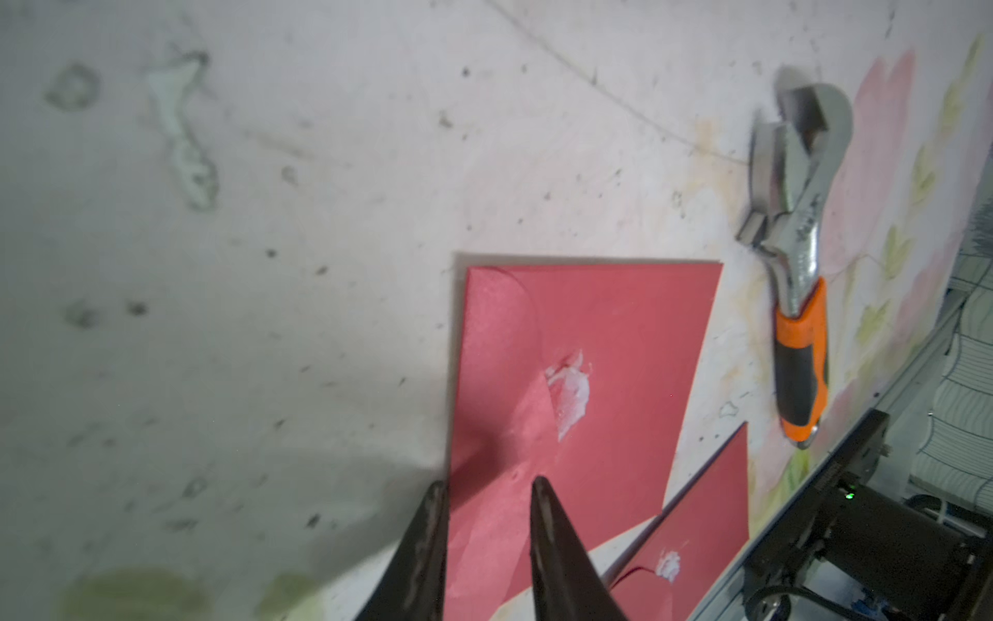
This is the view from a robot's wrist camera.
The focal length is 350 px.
- By how much should the gripper move forward to bring its tips level with the red envelope seen at (x=584, y=339), in millimeters? A rough figure will do. Format: JSON
- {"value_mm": 29}
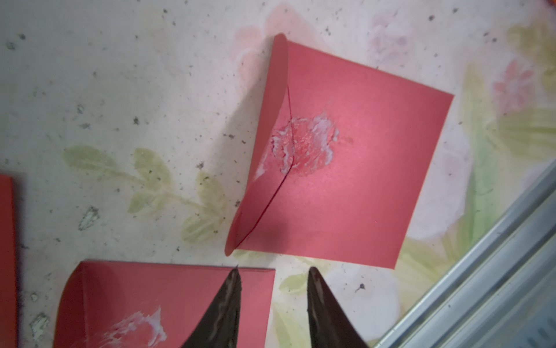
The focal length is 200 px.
- By how much should the gripper move forward to bring its tips level with the envelope seen at (x=350, y=122), in millimeters? A rough figure will do. Format: JSON
- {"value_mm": 48}
